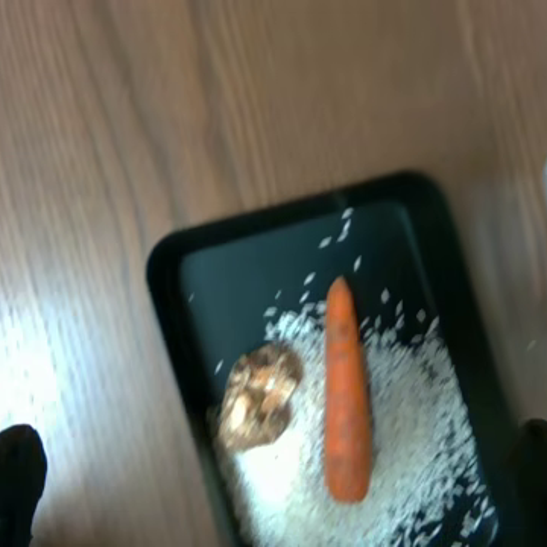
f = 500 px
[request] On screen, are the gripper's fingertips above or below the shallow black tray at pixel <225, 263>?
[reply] The gripper's fingertips appear below the shallow black tray at pixel <225, 263> in the picture.
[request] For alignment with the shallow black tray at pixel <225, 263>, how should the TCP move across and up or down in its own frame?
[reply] Go 0.033 m to the left and 0.061 m down.
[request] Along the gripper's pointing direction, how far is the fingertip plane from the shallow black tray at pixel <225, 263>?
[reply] It's 0.216 m.
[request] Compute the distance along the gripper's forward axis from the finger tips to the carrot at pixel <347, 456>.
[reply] Roughly 0.145 m.
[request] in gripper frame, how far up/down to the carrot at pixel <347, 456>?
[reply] The gripper's vertical error to the carrot at pixel <347, 456>, expressed in its own frame, is 0.155 m down.
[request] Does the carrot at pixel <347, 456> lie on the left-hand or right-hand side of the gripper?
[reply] right
